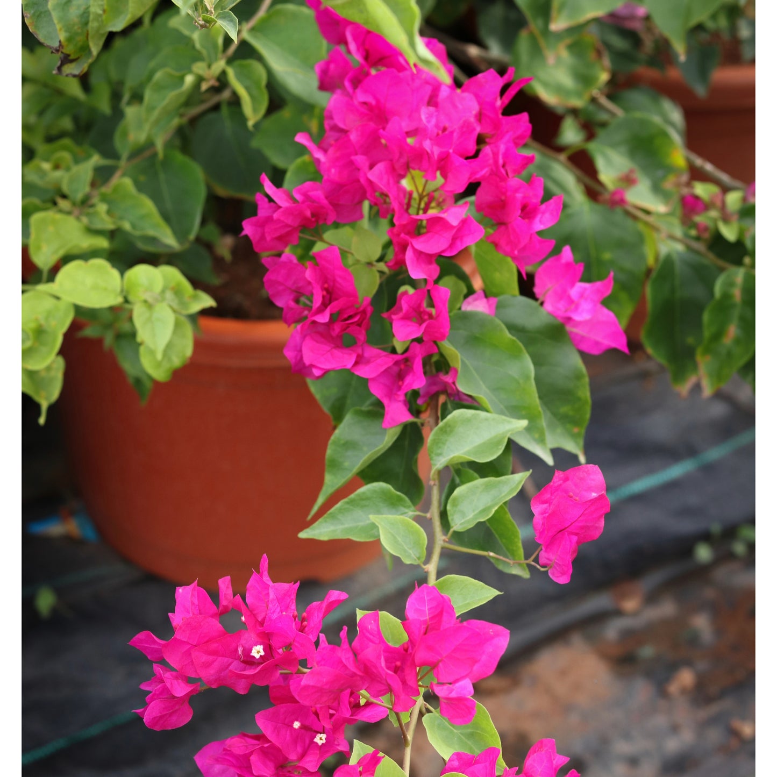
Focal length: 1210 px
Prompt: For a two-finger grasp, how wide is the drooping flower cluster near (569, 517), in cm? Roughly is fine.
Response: To grasp the drooping flower cluster near (569, 517), the gripper must open about 3 cm.

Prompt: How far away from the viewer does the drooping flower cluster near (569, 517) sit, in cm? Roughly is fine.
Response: Measured from the camera, the drooping flower cluster near (569, 517) is 48 cm away.

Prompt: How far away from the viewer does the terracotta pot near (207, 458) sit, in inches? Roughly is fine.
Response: From the viewpoint of this photo, the terracotta pot near (207, 458) is 31 in away.

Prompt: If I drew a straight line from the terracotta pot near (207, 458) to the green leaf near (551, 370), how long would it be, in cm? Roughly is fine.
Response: The straight-line distance between the terracotta pot near (207, 458) and the green leaf near (551, 370) is 31 cm.

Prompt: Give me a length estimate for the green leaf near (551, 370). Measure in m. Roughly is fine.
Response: The span of the green leaf near (551, 370) along its longest direction is 0.08 m.

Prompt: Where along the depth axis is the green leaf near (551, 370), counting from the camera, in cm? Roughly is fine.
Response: The distance from the camera to the green leaf near (551, 370) is 57 cm.

